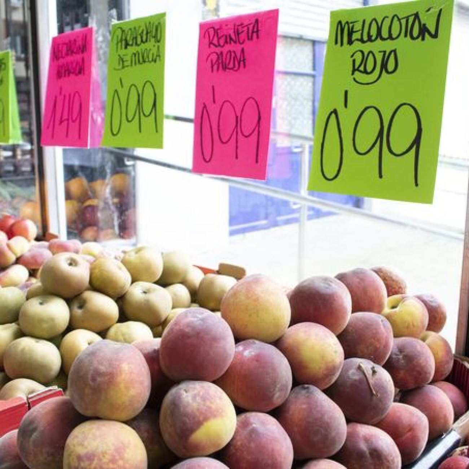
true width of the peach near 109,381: 0.076 m
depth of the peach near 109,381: 0.791 m
